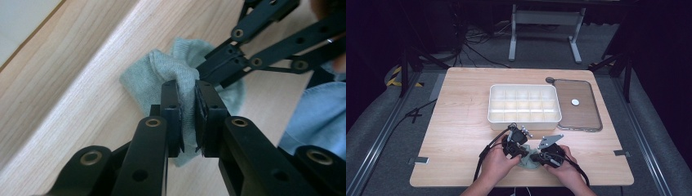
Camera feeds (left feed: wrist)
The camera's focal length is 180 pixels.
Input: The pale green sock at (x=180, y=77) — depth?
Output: Maybe 95 mm.
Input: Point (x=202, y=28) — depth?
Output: Maybe 158 mm.
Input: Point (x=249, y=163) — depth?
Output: Maybe 53 mm.
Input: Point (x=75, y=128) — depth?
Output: Maybe 129 mm.
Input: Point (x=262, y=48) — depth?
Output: Maybe 168 mm.
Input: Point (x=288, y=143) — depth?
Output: Maybe 234 mm.
